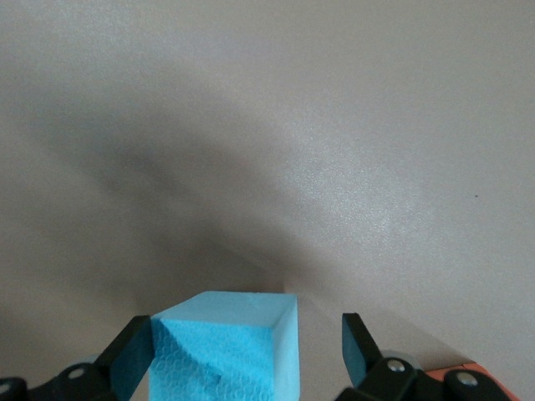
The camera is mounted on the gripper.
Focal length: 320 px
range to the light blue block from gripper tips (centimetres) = 3.1
